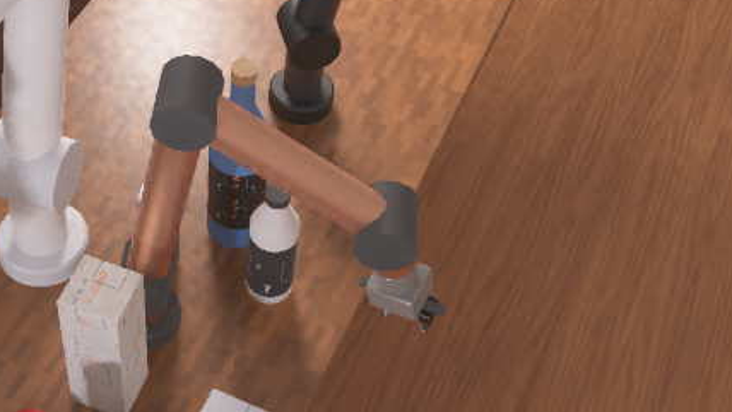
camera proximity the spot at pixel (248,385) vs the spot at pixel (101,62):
the spot at pixel (248,385)
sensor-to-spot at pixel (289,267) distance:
146 cm
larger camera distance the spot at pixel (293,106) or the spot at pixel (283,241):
the spot at pixel (293,106)
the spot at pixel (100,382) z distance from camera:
132 cm
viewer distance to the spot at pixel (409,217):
122 cm
